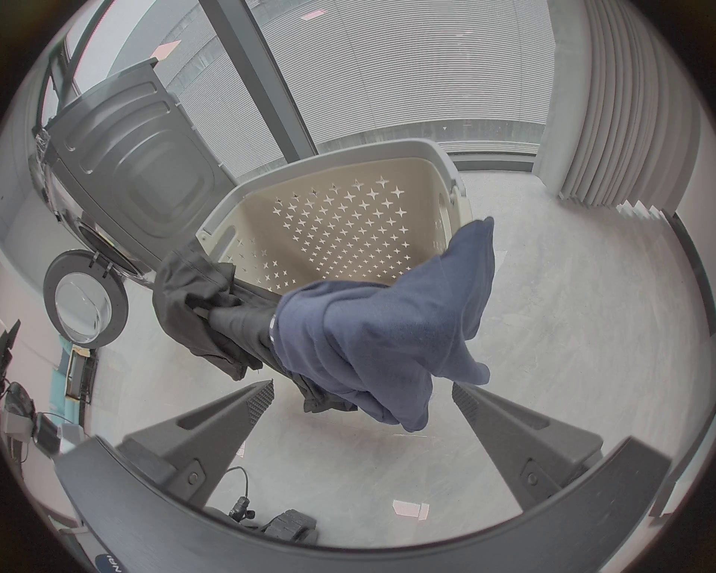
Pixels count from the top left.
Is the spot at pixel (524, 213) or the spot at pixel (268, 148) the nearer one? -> the spot at pixel (524, 213)
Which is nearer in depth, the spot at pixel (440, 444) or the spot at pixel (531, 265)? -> the spot at pixel (440, 444)
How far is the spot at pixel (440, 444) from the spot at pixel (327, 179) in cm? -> 52.4 centimeters
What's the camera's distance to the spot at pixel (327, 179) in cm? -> 28.5 centimeters
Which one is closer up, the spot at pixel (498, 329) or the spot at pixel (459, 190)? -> the spot at pixel (459, 190)
